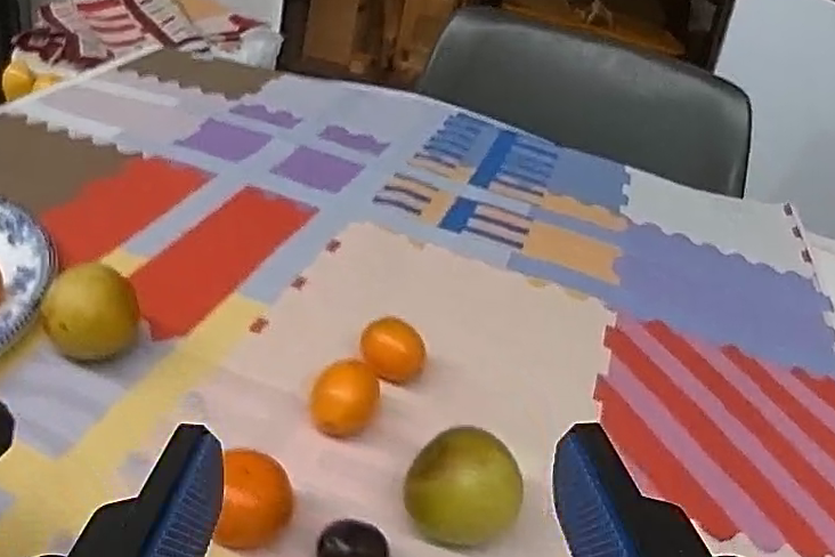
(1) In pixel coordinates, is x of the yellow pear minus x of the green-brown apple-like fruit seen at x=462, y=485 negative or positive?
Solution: negative
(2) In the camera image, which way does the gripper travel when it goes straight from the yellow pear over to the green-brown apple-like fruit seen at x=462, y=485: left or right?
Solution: right
